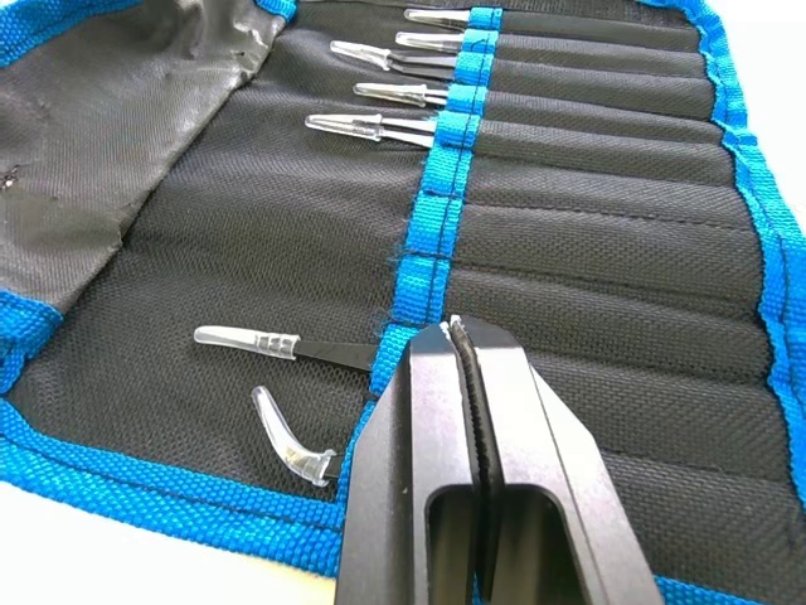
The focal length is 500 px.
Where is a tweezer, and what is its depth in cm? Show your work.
Location: (375, 126)
Edge pixels: (305, 119), (433, 134)
Apparent size = sqrt((433 - 305)**2 + (134 - 119)**2) = 129 px
Actual size ~ 4.4 cm
Distance = focal length * actual size / apparent size = 500 * 4.4 / 129 = 17.1 cm
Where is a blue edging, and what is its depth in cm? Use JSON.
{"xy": [782, 308], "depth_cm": 11.9}
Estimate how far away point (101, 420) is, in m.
0.11
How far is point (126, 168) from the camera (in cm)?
15.0
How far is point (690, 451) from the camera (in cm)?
10.4
